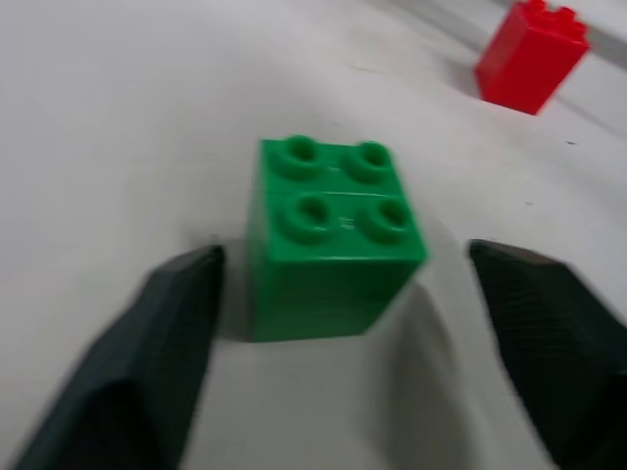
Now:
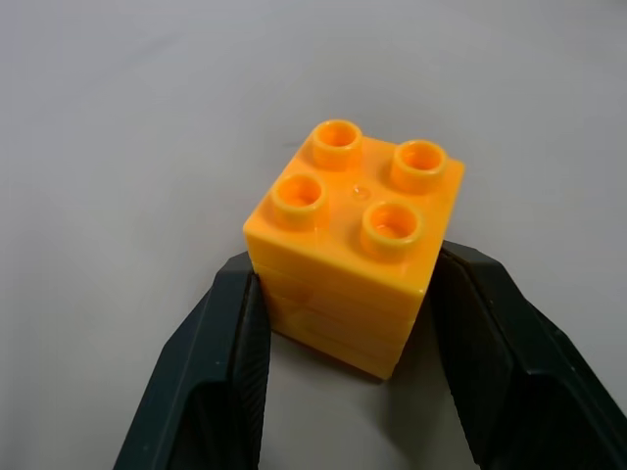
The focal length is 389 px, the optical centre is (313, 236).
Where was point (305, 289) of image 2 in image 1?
moved
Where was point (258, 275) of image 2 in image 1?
on the gripper
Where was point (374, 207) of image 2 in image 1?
moved
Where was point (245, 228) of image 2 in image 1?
moved
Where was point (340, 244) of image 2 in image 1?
moved
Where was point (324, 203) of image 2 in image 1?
moved
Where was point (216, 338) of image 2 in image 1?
on the gripper
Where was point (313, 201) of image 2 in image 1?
moved
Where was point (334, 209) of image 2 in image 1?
moved
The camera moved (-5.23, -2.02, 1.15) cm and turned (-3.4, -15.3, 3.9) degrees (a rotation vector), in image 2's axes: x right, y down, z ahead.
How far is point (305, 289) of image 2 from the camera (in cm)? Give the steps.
Match in image 1: it moved, so can't triangulate
Depth ≈ 7.8 cm
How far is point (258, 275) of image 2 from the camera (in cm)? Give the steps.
Match in image 1: it moves with the camera, so can't triangulate
Depth ≈ 8.1 cm
